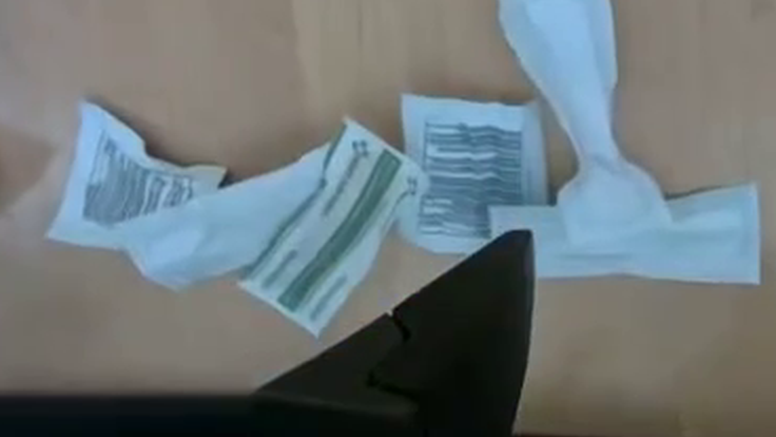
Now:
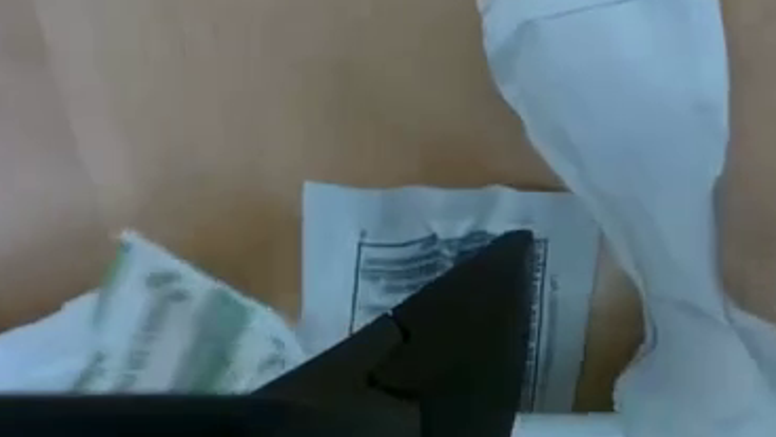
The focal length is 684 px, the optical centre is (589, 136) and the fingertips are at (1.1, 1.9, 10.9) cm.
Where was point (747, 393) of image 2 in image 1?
[633, 209]
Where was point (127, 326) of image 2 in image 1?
[338, 168]
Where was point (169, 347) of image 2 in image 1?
[357, 181]
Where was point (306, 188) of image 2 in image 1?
[403, 97]
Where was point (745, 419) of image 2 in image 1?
[631, 222]
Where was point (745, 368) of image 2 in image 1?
[632, 195]
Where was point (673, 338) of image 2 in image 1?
[593, 177]
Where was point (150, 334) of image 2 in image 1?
[349, 173]
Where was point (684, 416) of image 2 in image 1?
[597, 217]
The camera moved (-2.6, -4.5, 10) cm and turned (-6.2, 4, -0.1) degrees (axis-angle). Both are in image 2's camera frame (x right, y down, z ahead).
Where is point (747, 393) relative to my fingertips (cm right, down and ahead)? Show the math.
Match in image 1: (633, 209)
Lens distortion: small
Corrected for the turn = (633, 209) rotated by (6.2, -4, 0.1) degrees = (585, 135)
Shift in y = 135 - 393 = -258 px
Pixels from centre = 135 - 136 = -1 px
Depth = (focal length * move down - pixels from centre * move ahead) / shift = (684 * (-4.5) - (-1) * 10) / (-258) = (-3078 - (-10)) / (-258) = -3068 / (-258) = 11.9 cm
Right of the camera = (x - centre x) * depth / focal length = (747 - 589) * 11.9 / 684 = 2.7 cm
Down from the camera = (y - centre y) * depth / focal length = (393 - 136) * 11.9 / 684 = 4.5 cm
Offset = (right, down, depth) - fingertips = (2.7, 4.5, 11.9) - (1.1, 1.9, 10.9) = (1.6, 2.6, 1.0) cm
Between the fingers? no
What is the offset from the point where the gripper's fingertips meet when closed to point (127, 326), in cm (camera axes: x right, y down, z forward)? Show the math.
Match in image 1: (338, 168)
Lens distortion: small
Corrected for the turn = (338, 168) rotated by (6.2, -4, 0.1) degrees = (282, 93)
Shift in y = 93 - 326 = -233 px
Pixels from centre = 93 - 136 = -43 px
Depth = (focal length * move down - pixels from centre * move ahead) / shift = (684 * (-4.5) - (-43) * 10) / (-233) = (-3078 - (-430)) / (-233) = -2648 / (-233) = 11.4 cm
Right of the camera = (x - centre x) * depth / focal length = (127 - 589) * 11.4 / 684 = -7.7 cm
Down from the camera = (y - centre y) * depth / focal length = (326 - 136) * 11.4 / 684 = 3.2 cm
Offset = (right, down, depth) - fingertips = (-7.7, 3.2, 11.4) - (1.1, 1.9, 10.9) = (-8.8, 1.3, 0.5) cm
Between the fingers? no
